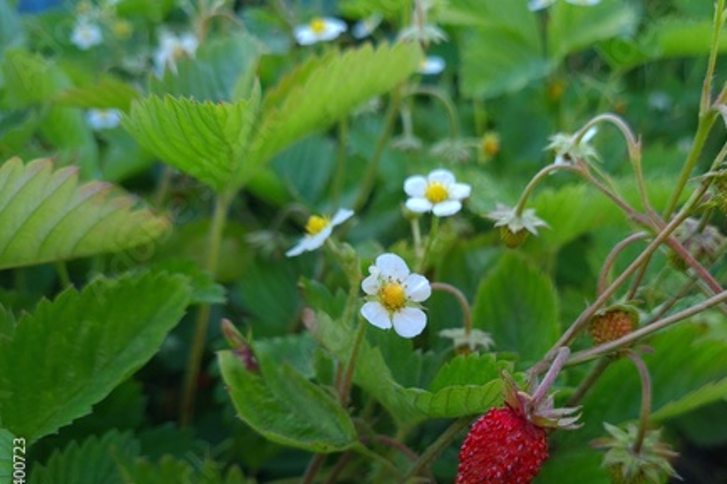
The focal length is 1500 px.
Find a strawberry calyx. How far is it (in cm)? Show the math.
Position in the image: (541, 399)
Opposite edges: (501, 372), (577, 427)
Size in the image = √((577 − 501)² + (427 − 372)²) = 94 px
Physical size ≈ 1.3 cm
Depth = focal length × physical size / size in the image = 1500 × 1.3 / 94 = 20.7 cm
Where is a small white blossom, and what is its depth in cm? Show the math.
Position in the image: (394, 297)
Opposite edges: (379, 255), (409, 337)
Size in the image = √((409 − 379)² + (337 − 255)²) = 87 px
Physical size ≈ 1.3 cm
Depth = focal length × physical size / size in the image = 1500 × 1.3 / 87 = 22.4 cm
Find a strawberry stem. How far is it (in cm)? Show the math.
Position in the image: (642, 399)
Opposite edges: (635, 352), (642, 449)
Size in the image = √((642 − 635)² + (449 − 352)²) = 97 px
Physical size ≈ 1.5 cm
Depth = focal length × physical size / size in the image = 1500 × 1.5 / 97 = 23.2 cm
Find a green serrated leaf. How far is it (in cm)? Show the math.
Position in the image: (329, 92)
Opposite edges: (248, 156), (414, 42)
Size in the image = √((414 − 248)² + (156 − 42)²) = 201 px
Physical size ≈ 3.7 cm
Depth = focal length × physical size / size in the image = 1500 × 3.7 / 201 = 27.6 cm
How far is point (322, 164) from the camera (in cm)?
35.4
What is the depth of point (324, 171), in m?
0.354
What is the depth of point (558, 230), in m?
0.290
